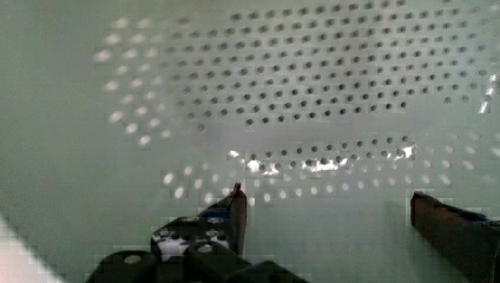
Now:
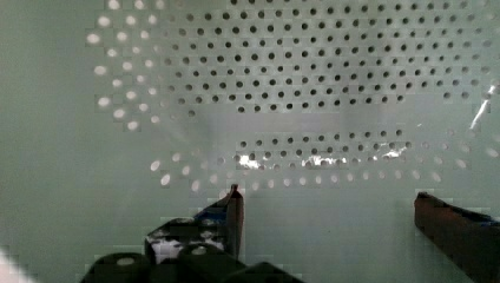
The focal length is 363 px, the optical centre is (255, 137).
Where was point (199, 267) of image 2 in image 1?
on the gripper
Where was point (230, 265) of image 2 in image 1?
on the gripper
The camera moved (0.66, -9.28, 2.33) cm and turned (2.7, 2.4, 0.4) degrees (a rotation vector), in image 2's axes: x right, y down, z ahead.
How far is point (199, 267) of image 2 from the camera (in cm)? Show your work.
Same point in image 1: it moves with the camera, so can't triangulate
Depth by eye ≈ 9.5 cm
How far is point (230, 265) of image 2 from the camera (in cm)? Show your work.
Same point in image 1: it moves with the camera, so can't triangulate
Depth by eye ≈ 9.5 cm
